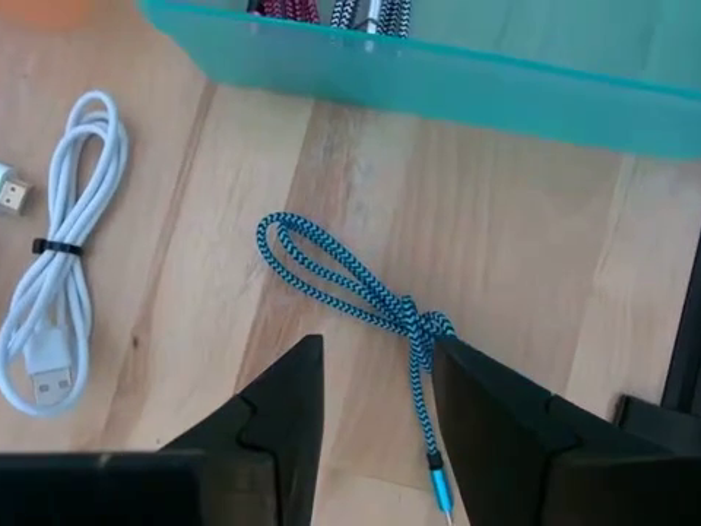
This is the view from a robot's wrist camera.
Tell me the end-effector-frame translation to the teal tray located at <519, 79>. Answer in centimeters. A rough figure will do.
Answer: right by 5, up by 6 and forward by 7
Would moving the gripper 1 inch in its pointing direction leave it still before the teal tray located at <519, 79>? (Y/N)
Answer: Y
